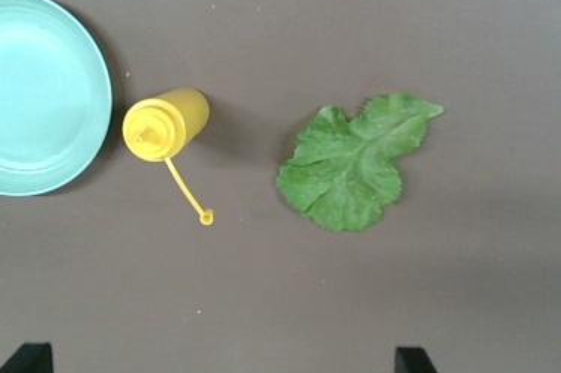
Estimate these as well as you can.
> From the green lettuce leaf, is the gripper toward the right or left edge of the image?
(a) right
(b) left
(b)
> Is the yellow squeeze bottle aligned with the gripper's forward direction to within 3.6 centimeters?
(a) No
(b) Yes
(a)
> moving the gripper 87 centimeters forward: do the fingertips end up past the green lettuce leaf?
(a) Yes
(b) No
(a)
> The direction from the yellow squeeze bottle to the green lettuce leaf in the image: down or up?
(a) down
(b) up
(a)
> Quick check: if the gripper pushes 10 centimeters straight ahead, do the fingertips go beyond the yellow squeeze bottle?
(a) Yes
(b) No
(b)
